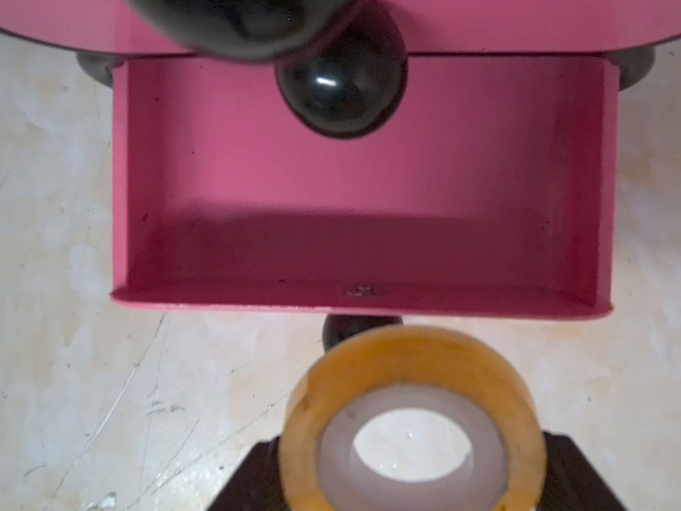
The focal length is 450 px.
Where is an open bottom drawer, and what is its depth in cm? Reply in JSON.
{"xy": [357, 185], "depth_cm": 18.5}
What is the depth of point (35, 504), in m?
0.20
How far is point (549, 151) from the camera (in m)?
0.18
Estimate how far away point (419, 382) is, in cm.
9.1
